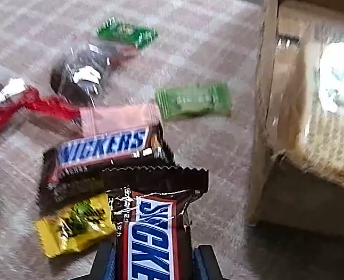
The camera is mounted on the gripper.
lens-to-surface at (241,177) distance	0.18 metres
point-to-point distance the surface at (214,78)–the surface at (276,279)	0.14 metres
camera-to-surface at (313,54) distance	0.18 metres
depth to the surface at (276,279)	0.14 metres
